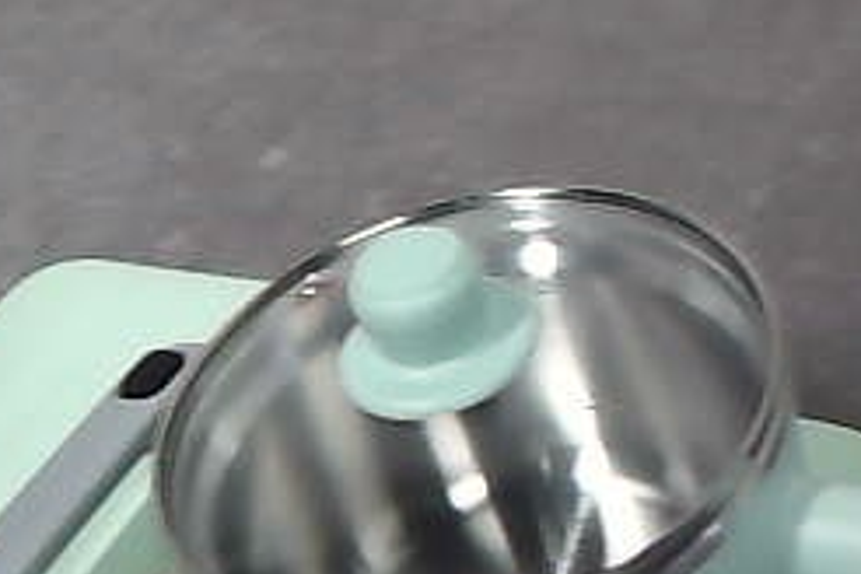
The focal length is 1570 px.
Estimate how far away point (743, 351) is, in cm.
37.1
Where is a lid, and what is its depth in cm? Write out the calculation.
Location: (495, 411)
Endpoints: (175, 548), (767, 312)
Span in the image = sqrt((767 - 175)^2 + (548 - 312)^2) = 637 px
Physical span: about 15.2 cm
Depth = focal length * physical span / span in the image = 1570 * 15.2 / 637 = 37.5 cm
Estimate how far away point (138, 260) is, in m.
0.743
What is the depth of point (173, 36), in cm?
91.4
